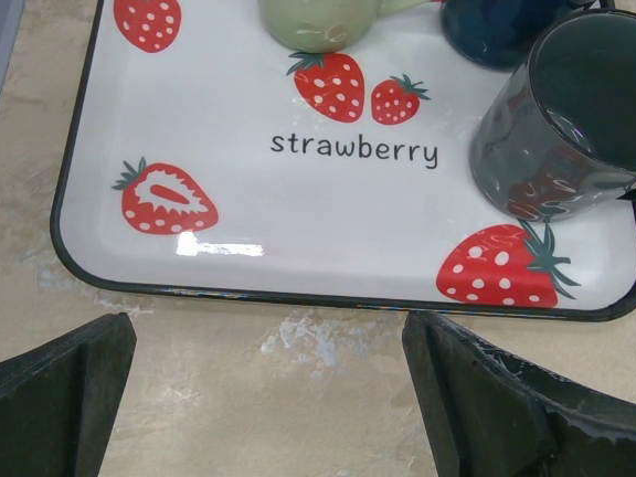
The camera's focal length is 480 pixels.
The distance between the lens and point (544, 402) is 3in.
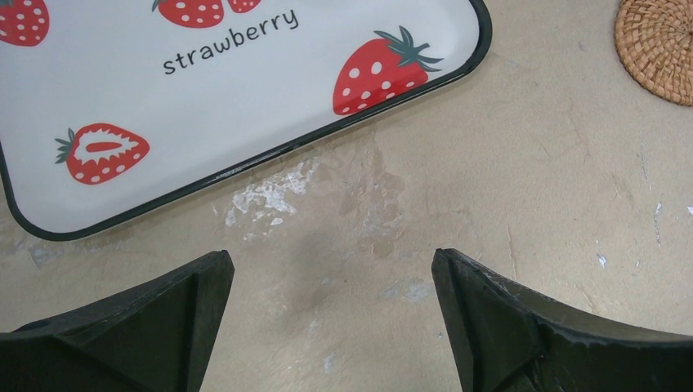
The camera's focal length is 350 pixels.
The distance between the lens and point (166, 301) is 4in.
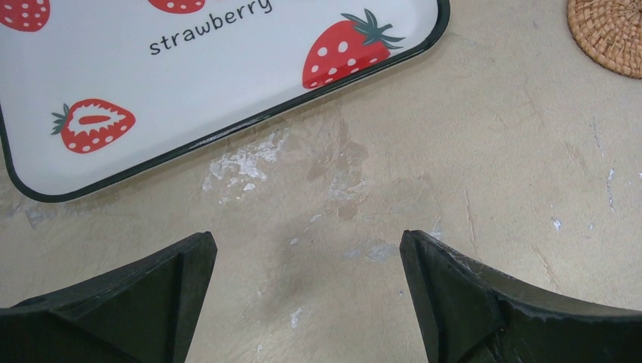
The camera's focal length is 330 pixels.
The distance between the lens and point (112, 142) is 10in.
